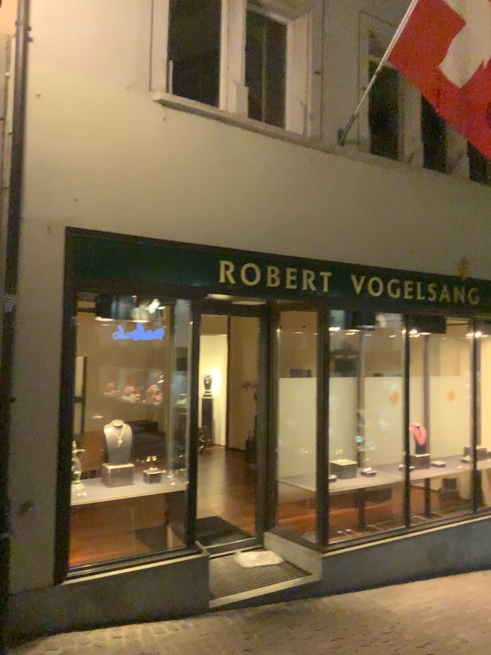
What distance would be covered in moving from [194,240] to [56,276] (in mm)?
1133

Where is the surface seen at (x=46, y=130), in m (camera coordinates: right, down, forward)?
(-1.38, -1.32, 3.76)

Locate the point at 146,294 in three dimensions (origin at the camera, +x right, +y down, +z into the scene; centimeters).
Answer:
(-77, -20, 424)

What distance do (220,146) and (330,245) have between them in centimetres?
134

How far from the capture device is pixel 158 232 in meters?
4.22

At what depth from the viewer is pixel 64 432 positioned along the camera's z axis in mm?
3768

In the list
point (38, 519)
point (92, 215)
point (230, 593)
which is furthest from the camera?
point (230, 593)

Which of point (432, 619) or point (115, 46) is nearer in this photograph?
point (115, 46)

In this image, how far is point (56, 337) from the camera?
3773mm

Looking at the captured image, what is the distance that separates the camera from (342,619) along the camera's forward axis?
14.4 ft

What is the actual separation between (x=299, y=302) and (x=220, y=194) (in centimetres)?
120

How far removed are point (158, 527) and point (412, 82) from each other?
4.14 meters

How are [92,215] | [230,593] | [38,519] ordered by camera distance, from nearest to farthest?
[38,519] → [92,215] → [230,593]

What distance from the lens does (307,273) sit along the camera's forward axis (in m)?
4.89

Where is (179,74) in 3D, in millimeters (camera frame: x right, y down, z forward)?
(-523, -1966, 4340)

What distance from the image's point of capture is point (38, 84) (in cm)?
374

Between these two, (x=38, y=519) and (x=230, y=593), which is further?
(x=230, y=593)

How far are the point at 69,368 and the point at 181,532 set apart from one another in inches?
67.0

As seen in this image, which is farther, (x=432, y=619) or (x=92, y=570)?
(x=432, y=619)

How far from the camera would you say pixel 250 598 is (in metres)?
4.51

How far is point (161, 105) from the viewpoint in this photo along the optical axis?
4246 mm

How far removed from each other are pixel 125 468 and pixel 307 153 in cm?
321

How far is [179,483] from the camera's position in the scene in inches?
176
